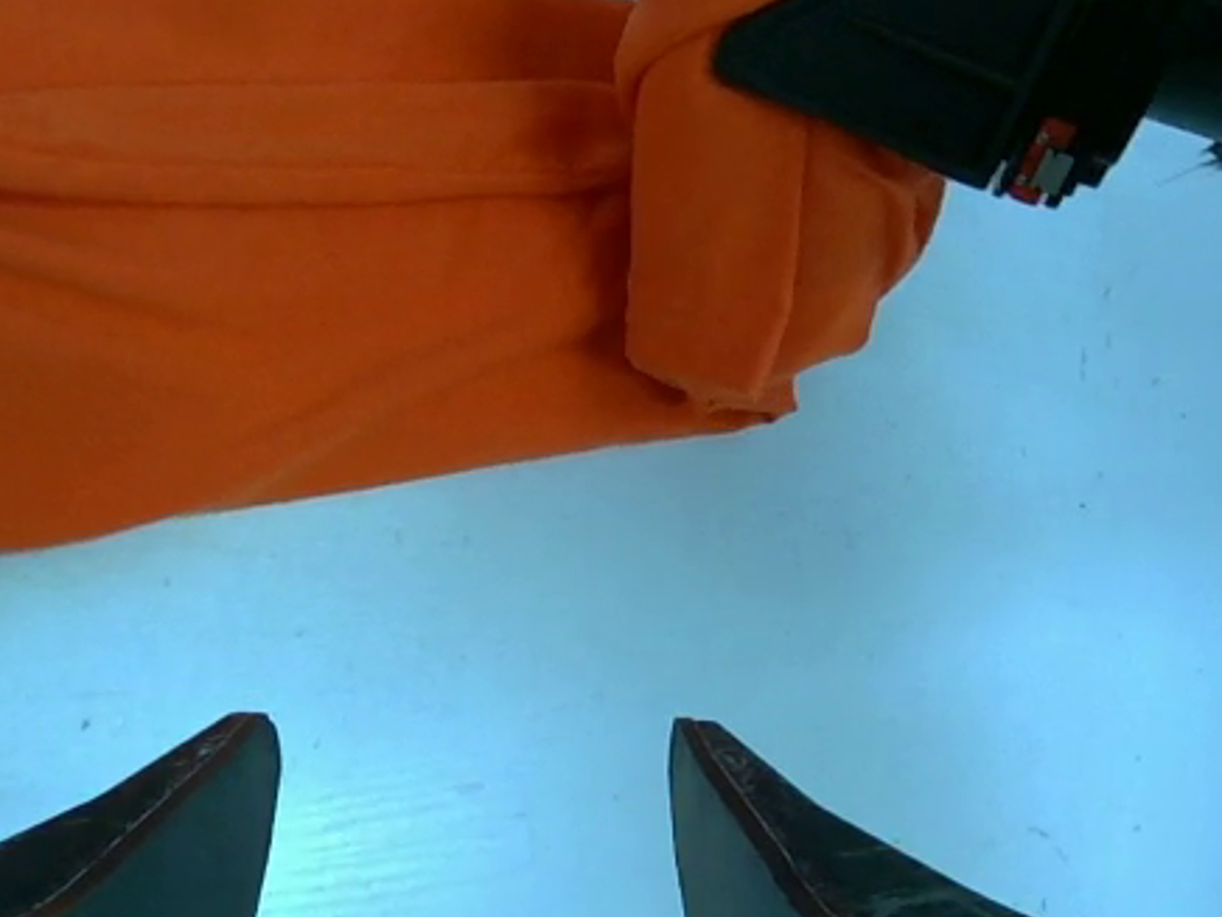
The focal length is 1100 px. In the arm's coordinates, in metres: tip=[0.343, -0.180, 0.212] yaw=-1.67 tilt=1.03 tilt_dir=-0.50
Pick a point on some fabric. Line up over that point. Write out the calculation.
Fabric: at (40, 242)
Going straight down, the gripper lands at: (127, 692)
Gap right in the image ≈ -0.030 m
Gap up in the image ≈ 0.116 m
Image right, in the arm's axes = (cos(yaw), sin(yaw)) = (cos(-1.67), sin(-1.67)) = (-0.099, -0.995)
Image up, in the arm's axes = (-sin(yaw), cos(yaw)) = (0.995, -0.099)
Move = gap right * image right + gap up * image up = -0.030 * (-0.099, -0.995) + 0.116 * (0.995, -0.099) = (0.118, 0.018) m
Goal = tip + move = (0.343, -0.180) + (0.118, 0.018) = (0.461, -0.162) m
Distance to move = sqrt(0.118^2 + 0.018^2) = 0.119 m
Lined up before the move (within 0.02 m)? 0.119 >= 0.02, so no
